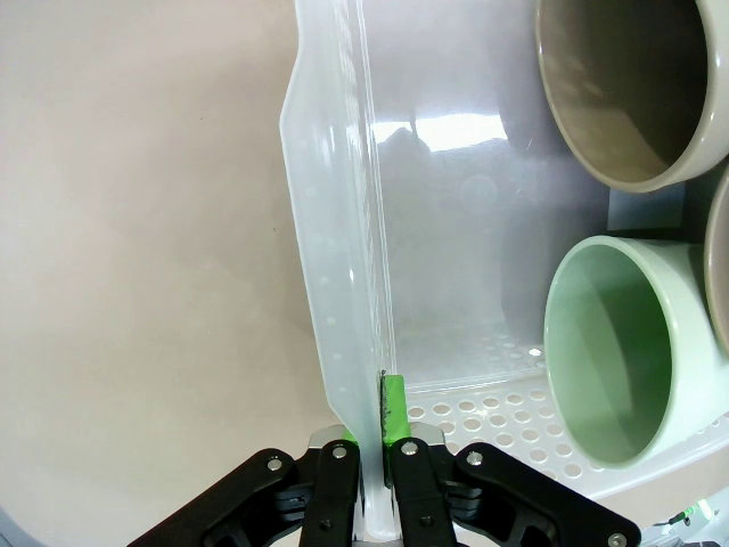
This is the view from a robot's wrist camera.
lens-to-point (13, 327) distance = 18.1 cm
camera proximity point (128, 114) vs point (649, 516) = Point (128, 114)
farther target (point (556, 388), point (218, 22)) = Point (556, 388)
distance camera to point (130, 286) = 17.2 cm
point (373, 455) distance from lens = 10.4 cm
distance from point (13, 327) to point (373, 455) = 22.6 cm
